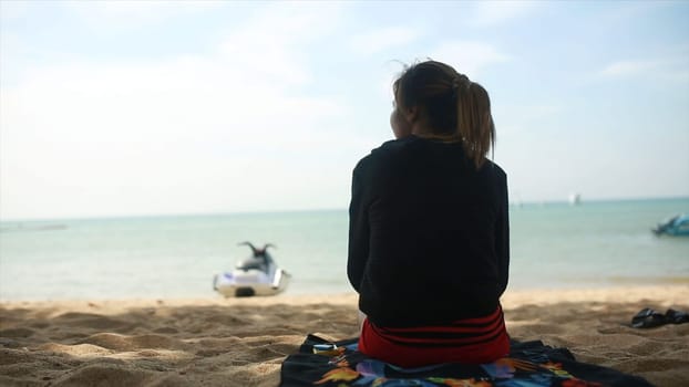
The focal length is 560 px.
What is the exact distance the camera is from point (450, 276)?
2.11 metres

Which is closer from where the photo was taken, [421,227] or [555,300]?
[421,227]

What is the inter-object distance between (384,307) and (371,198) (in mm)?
430

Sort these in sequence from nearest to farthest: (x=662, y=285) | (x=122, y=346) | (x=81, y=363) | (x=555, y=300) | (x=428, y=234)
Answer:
(x=428, y=234), (x=81, y=363), (x=122, y=346), (x=555, y=300), (x=662, y=285)

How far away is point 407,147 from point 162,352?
74.6 inches

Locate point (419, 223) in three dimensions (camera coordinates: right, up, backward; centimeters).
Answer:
(28, -11, -211)

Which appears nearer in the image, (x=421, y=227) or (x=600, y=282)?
(x=421, y=227)

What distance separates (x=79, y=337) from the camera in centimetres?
383

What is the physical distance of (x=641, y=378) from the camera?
2.20 meters

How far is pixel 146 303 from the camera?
720 centimetres

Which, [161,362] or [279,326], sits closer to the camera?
[161,362]

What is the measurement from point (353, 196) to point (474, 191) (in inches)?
19.5

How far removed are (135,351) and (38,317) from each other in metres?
2.41

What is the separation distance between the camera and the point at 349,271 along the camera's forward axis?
7.93 ft

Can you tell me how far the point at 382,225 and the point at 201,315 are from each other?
11.3 feet

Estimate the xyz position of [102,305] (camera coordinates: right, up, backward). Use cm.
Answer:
(-284, -132, -661)

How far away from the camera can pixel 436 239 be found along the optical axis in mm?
2105

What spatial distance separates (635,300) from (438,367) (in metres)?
5.31

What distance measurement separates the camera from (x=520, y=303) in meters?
6.70

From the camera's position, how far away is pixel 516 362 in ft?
7.77

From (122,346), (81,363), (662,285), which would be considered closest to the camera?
(81,363)

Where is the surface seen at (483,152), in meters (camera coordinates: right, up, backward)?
(0.54, 0.16, -2.18)

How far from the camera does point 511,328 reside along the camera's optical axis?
4199 millimetres
